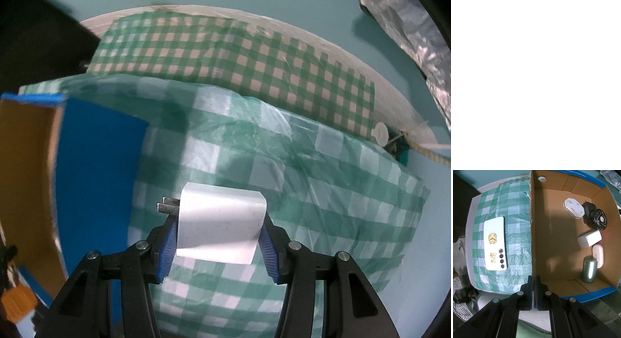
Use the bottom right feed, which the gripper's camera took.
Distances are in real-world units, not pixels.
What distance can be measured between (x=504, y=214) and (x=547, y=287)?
0.224 m

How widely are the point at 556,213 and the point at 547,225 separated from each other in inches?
1.94

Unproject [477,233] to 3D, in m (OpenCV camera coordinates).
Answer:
(-0.200, -0.074, 0.207)

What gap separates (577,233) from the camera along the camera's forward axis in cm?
20.9

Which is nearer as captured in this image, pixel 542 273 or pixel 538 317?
pixel 542 273

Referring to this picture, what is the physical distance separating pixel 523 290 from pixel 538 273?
0.434ft

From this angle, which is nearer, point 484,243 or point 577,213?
point 577,213

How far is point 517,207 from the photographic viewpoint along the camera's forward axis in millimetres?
202

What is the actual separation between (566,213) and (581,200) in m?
0.099

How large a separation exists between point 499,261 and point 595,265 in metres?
0.273

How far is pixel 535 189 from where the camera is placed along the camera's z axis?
0.195 m

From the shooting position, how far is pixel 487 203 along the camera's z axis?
0.651 feet

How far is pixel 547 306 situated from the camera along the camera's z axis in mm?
62

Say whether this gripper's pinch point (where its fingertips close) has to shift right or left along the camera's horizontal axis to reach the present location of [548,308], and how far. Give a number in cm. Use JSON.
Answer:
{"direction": "right", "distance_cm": 1.8}

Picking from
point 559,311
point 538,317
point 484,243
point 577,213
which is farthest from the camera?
point 538,317

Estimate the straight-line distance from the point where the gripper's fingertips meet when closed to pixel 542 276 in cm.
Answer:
9.3

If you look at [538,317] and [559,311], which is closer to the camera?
[559,311]

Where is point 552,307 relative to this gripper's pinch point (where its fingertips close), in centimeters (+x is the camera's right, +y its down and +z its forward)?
(2.1, 0.6, -7.3)

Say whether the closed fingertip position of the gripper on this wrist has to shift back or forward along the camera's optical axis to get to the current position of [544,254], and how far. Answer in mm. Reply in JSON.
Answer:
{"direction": "forward", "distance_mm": 84}

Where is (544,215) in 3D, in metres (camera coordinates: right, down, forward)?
(0.022, -0.108, 0.204)

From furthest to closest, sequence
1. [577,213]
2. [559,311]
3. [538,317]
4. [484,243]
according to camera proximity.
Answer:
1. [538,317]
2. [484,243]
3. [577,213]
4. [559,311]

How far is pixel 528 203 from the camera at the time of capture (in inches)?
7.92

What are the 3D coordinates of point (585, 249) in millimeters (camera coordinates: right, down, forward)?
(148, -15, 212)

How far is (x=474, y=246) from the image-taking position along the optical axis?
210mm

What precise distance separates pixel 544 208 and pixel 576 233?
0.119 meters

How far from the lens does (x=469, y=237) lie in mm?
207

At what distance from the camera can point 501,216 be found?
0.201 m
